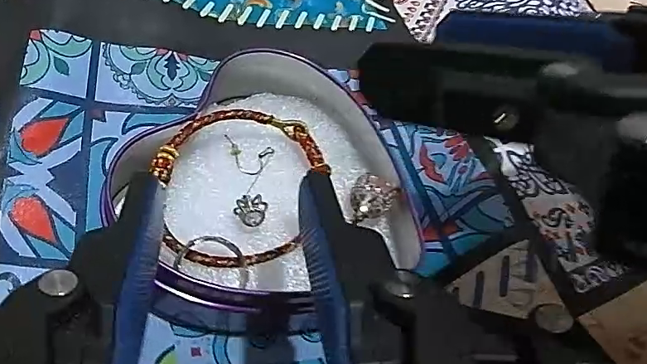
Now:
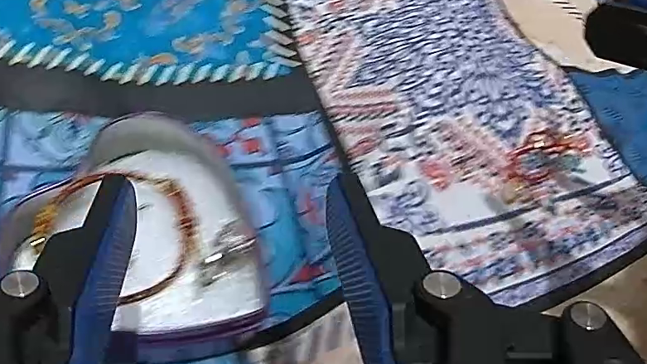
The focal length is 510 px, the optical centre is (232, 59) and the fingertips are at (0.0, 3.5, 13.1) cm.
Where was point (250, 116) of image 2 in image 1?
[352, 68]
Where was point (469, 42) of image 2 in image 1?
[564, 13]
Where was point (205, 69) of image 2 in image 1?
[304, 16]
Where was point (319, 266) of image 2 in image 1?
[449, 224]
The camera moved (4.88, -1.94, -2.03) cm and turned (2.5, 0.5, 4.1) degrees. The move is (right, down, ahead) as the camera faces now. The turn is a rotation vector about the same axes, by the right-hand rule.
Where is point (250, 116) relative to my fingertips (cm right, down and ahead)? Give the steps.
Match in image 1: (352, 68)
Lens distortion: small
Without the rotation = (352, 68) rotated by (-2.5, -0.5, -4.1) degrees = (349, 82)
Shift in x = 349 - 250 = 99 px
Pixels from centre = 349 - 232 = 117 px
Depth = (focal length · move right - pixels from centre · move ahead) / shift = (510 · 4.88 - 117 · (-2.03)) / 99 = (2488.8 - (-237.51)) / 99 = 2726.31 / 99 = 27.5 cm
Right of the camera = (x - centre x) · depth / focal length = (250 - 232) · 27.5 / 510 = 1.0 cm
Down from the camera = (y - centre y) · depth / focal length = (116 - 59) · 27.5 / 510 = 3.1 cm
From the fingertips = (right, down, depth) - fingertips = (1.0, 3.1, 27.5) - (0.0, 3.5, 13.1) = (1.0, -0.4, 14.4) cm
Would closing now pinch that exact spot? no
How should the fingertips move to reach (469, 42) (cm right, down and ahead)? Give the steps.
Match in image 1: (564, 13)
Lens distortion: too large to triangulate
Depth ≈ 26.5 cm
Right of the camera ≈ 13.3 cm
Down from the camera ≈ -0.9 cm
From the fingertips = (right, down, depth) - fingertips = (13.3, -0.9, 26.5) - (0.0, 3.5, 13.1) = (13.3, -4.4, 13.4) cm
Would closing now pinch that exact spot? no
